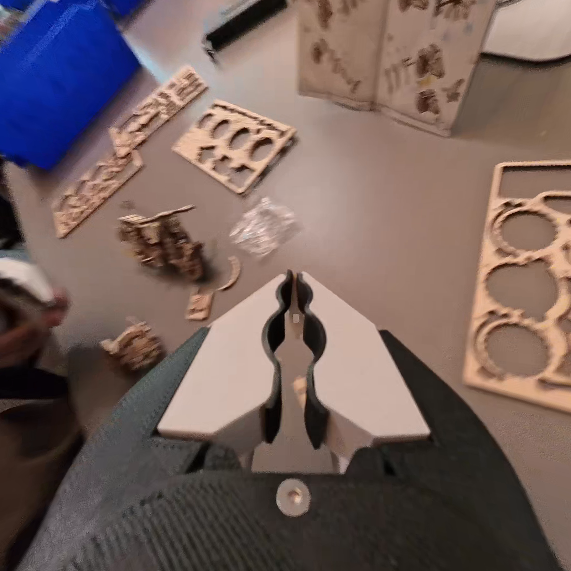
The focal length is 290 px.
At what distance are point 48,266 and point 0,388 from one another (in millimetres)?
183

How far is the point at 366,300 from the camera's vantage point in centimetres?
21.8

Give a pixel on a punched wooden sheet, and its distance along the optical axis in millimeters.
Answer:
(564, 290), 167 millimeters

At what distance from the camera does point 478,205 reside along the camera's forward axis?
0.210 metres

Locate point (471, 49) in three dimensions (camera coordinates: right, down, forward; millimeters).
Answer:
(129, -162, 201)

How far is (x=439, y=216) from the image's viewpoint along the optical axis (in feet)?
0.720

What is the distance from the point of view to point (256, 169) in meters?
0.315

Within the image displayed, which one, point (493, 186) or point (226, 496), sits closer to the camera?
point (226, 496)

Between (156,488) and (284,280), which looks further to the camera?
(284,280)

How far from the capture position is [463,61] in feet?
0.682

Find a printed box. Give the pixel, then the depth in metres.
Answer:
(398, 39), 0.237 metres

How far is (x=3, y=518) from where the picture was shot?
241 mm

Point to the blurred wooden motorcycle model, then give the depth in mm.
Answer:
(165, 242), 286 mm

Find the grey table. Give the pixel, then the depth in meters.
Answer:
(379,216), 0.241 meters

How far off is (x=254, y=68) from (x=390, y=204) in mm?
301

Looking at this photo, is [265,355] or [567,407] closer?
[265,355]

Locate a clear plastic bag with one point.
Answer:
[263,227]

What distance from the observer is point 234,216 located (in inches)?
12.31

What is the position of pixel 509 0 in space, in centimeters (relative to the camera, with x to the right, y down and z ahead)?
(20.4, -25.6, 26.4)

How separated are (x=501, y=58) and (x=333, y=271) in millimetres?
236

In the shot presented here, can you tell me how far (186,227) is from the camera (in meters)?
0.337
